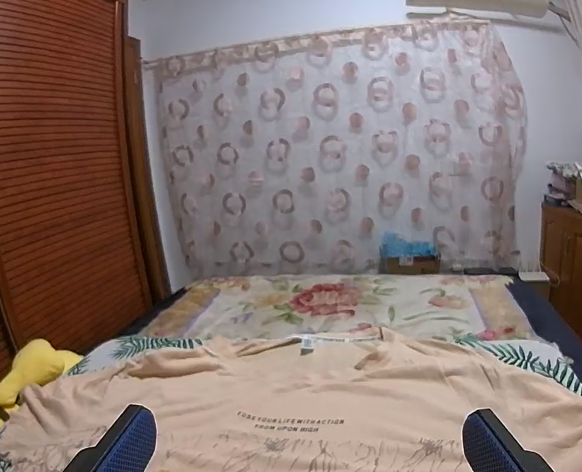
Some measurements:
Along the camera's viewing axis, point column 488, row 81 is 5.8 ft out.
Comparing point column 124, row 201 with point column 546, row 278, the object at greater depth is point column 546, row 278.
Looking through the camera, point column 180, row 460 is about 1.0 ft away.
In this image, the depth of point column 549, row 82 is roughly 5.5 ft.
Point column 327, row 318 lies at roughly 3.9 ft from the camera.
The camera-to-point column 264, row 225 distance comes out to 7.3 ft.
